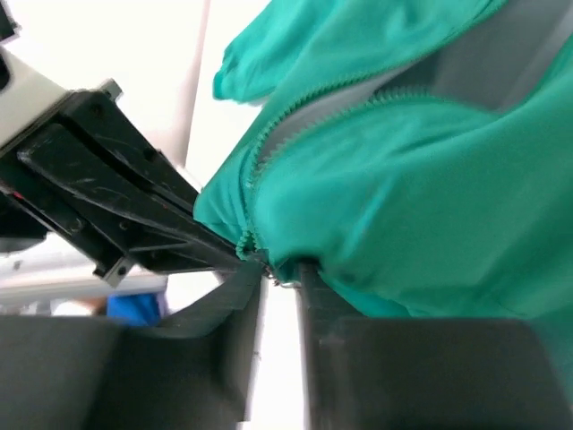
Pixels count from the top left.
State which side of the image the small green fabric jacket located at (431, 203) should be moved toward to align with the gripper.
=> Left.
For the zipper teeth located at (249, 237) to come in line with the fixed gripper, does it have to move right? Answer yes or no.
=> Yes.
